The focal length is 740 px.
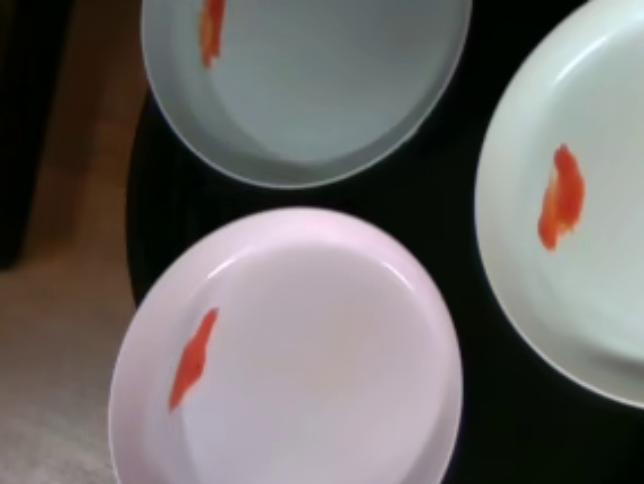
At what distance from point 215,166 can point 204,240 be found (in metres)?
0.041

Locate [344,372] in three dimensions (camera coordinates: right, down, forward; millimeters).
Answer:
(13, 67, 376)

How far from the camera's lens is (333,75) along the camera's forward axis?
0.404m

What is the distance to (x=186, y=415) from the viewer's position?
0.414m

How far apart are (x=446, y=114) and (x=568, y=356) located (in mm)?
144

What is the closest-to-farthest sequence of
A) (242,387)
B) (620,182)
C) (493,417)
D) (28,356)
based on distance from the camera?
1. (620,182)
2. (493,417)
3. (242,387)
4. (28,356)

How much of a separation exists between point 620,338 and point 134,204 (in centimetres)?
28.7

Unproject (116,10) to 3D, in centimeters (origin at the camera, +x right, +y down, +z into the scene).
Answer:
(-13.2, -15.1, 51.1)

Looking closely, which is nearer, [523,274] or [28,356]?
[523,274]

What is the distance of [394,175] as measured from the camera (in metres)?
0.386

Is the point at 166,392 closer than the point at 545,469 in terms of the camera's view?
No

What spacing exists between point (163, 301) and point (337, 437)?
0.121 m

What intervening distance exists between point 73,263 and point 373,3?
25.2 centimetres

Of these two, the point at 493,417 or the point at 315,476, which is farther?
the point at 315,476

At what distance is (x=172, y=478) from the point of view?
40.1 centimetres

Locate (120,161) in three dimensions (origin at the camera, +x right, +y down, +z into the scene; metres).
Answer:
(-0.124, -0.050, 0.488)

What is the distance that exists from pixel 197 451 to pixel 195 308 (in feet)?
0.252

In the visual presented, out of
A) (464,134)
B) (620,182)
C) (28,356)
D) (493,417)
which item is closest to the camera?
(620,182)

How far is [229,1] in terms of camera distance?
0.435m

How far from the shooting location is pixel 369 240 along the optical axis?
1.201ft

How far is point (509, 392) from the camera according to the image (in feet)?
1.107

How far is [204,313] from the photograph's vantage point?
1.366 feet

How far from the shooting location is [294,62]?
416 millimetres
